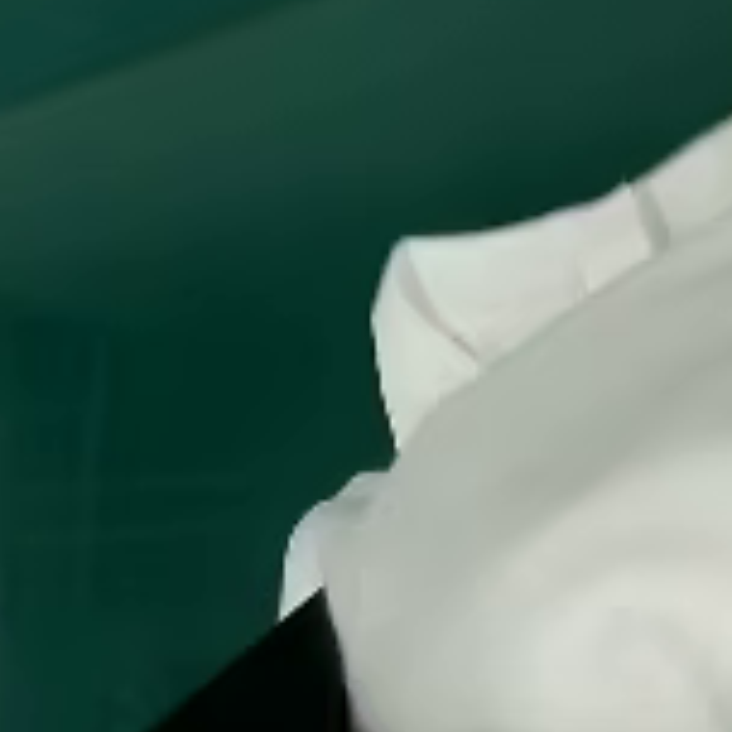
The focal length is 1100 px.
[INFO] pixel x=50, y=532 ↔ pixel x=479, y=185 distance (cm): 24.7
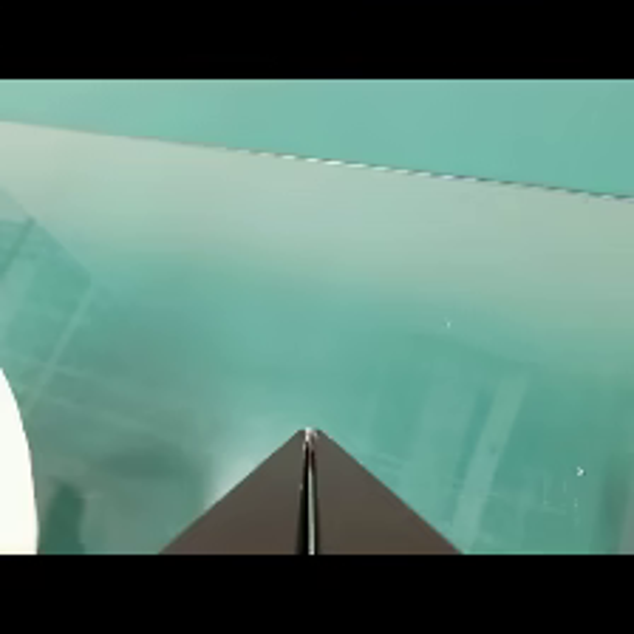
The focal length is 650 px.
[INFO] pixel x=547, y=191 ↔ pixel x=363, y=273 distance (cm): 18.0
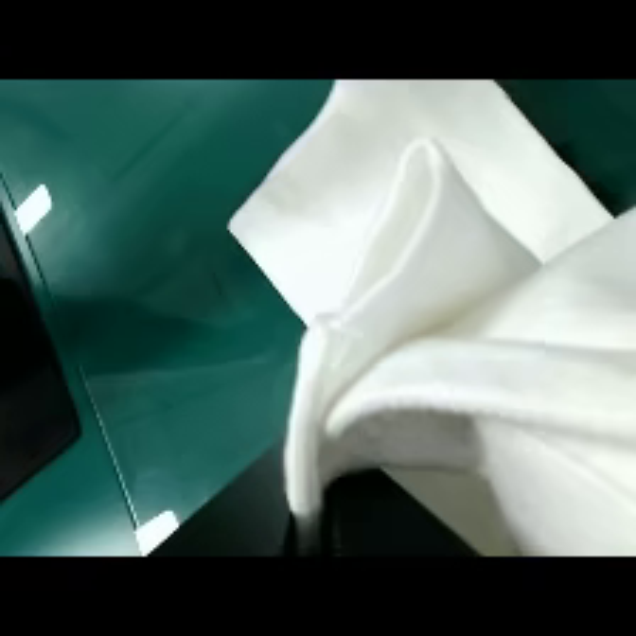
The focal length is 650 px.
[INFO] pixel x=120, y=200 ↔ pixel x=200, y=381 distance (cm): 17.8
